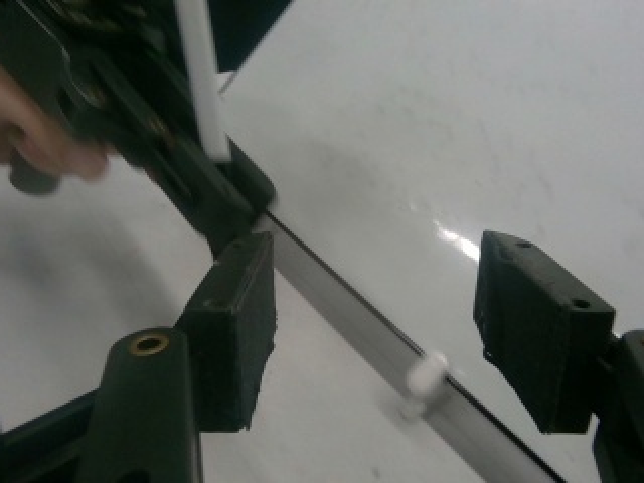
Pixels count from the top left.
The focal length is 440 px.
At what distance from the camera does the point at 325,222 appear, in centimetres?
Around 27.4 cm.
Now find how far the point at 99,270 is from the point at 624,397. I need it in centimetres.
Around 30.6 cm.
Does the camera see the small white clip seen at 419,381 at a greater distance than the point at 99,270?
No.
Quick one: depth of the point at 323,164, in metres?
Around 0.292 m.
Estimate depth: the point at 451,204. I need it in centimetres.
Around 23.4 cm.
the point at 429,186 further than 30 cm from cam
No.
